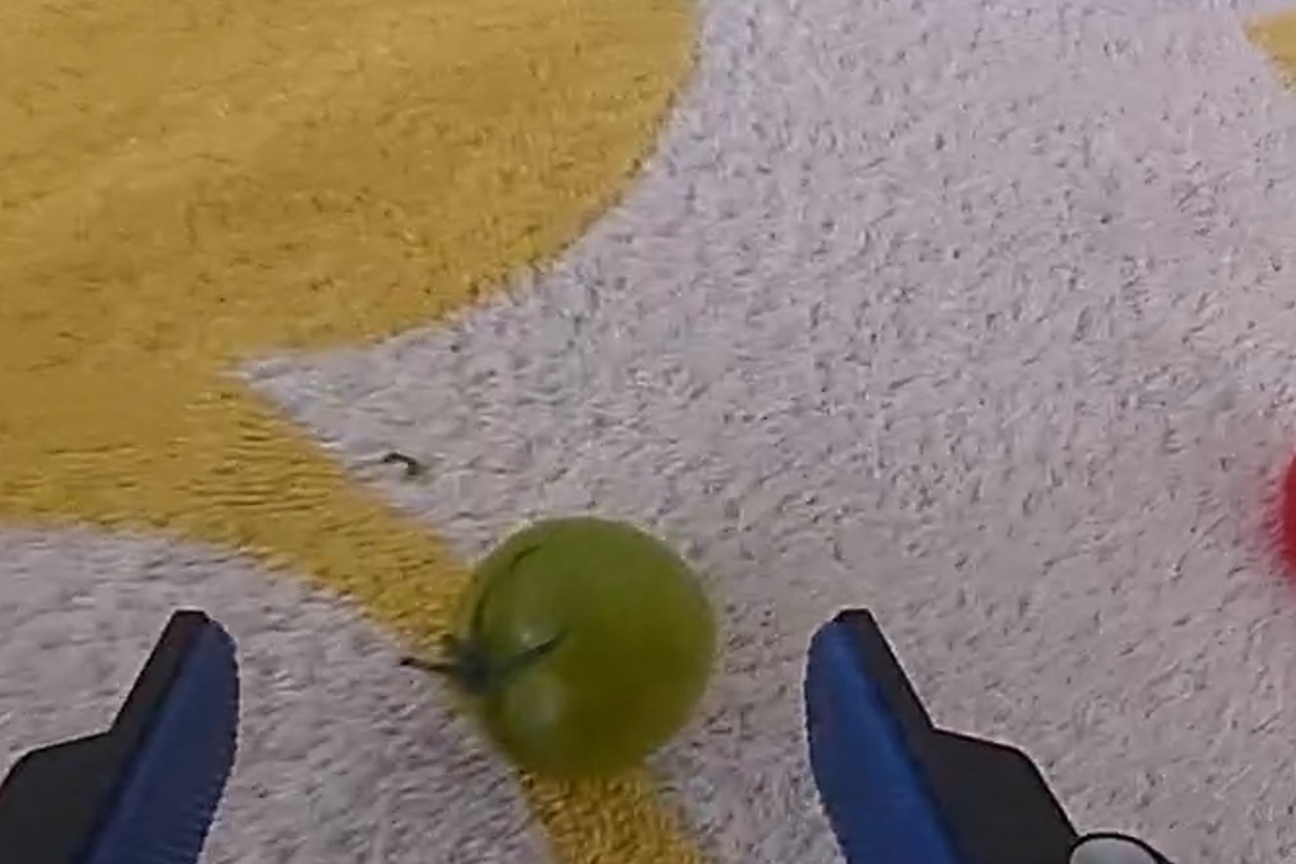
The distance between the lens and the towel at (918, 75) is 8 inches.
The green tomato at (586, 644) measures 1 inch across.
